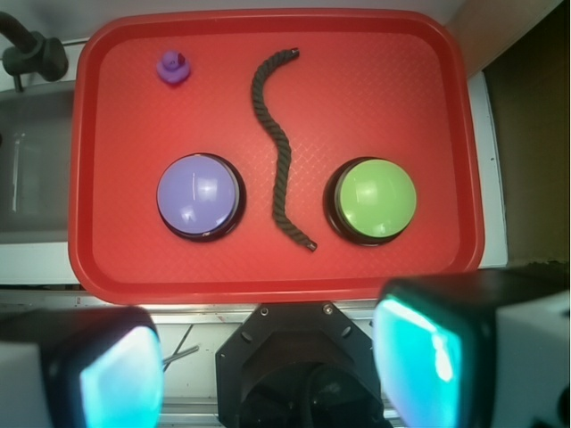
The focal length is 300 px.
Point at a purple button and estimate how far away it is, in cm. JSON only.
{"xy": [197, 195], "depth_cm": 26.5}
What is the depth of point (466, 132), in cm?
29.3
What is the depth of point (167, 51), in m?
0.311
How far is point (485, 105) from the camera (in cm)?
31.3
